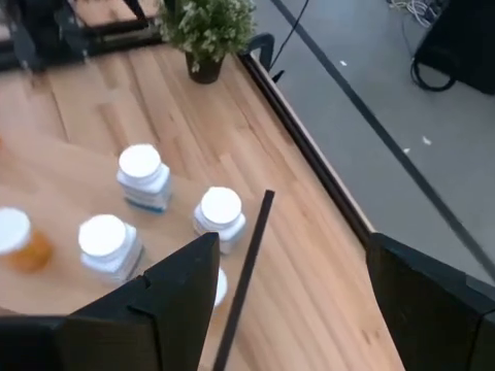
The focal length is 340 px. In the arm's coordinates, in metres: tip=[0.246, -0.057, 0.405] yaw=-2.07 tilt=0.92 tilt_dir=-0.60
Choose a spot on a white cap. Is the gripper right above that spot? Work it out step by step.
White cap: at (1, 231)
Spot straight below the gripper: (231, 358)
Offset right in the image ≈ -0.218 m
Offset up in the image ≈ 0.077 m
Image right, in the arm's axes = (cos(yaw), sin(yaw)) = (cos(-2.07), sin(-2.07)) = (-0.479, -0.878)
Image up, in the arm's axes = (-sin(yaw), cos(yaw)) = (0.878, -0.479)
Move = offset right × image right + offset up × image up = -0.218 × (-0.479, -0.878) + 0.077 × (0.878, -0.479) = (0.172, 0.155) m
New position = tip + move = (0.246, -0.057) + (0.172, 0.155) = (0.418, 0.098) m
Length of the move = √(0.172² + 0.155²) = 0.232 m
Lined up (within 0.02 m)? 0.232 ≥ 0.02, so no
